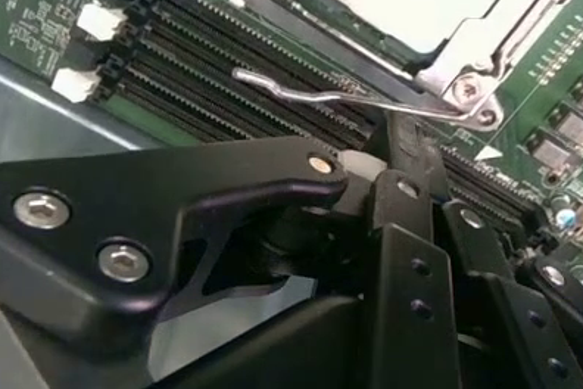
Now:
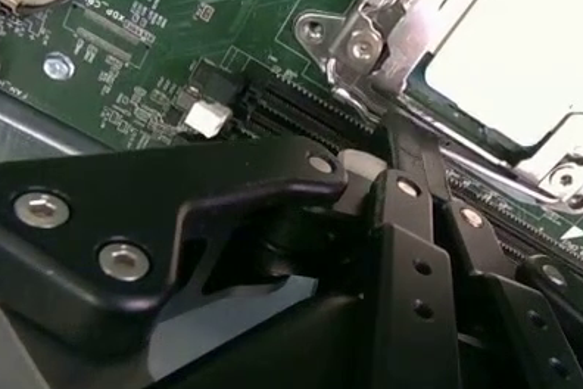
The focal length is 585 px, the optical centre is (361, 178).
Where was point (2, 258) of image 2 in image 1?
on the gripper
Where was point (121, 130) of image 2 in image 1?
[30, 47]
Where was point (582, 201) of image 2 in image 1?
[491, 117]
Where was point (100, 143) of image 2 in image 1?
[11, 62]
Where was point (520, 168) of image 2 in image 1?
[421, 79]
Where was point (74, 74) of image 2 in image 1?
out of view
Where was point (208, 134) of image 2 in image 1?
[102, 38]
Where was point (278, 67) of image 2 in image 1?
out of view
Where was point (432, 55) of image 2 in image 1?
out of view
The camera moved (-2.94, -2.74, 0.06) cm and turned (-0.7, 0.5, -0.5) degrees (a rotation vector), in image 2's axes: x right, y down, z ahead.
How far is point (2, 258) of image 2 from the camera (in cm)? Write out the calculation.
Same point in image 1: it moves with the camera, so can't triangulate
Depth by eye ≈ 6.5 cm
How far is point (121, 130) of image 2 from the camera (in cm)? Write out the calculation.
Same point in image 1: (30, 47)
Lens distortion: small
With the camera's turn undone = (30, 47) rotated by (0.7, -0.5, 0.5) degrees = (23, 36)
Disparity in x = 23 - 121 = -98 px
Pixels from centre = 23 - 361 = -338 px
Depth = (focal length · move right - pixels from centre · move ahead) / disparity = (585 · (-2.94) - (-338) · 0.06) / (-98) = (-1719.9 - (-20.28)) / (-98) = -1699.62 / (-98) = 17.3 cm
